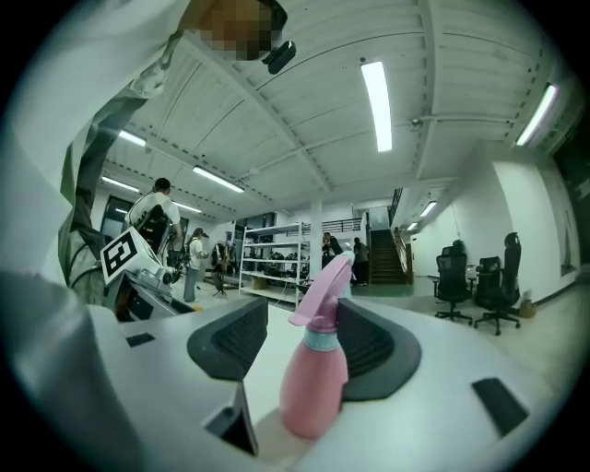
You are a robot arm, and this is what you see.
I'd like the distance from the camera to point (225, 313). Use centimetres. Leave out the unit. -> 6.2
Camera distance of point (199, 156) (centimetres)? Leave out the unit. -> 237.0
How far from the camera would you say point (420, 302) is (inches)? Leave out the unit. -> 88.2
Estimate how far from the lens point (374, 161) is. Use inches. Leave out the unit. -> 97.5
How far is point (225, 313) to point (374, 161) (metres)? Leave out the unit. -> 3.273
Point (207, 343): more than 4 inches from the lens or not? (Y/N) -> N
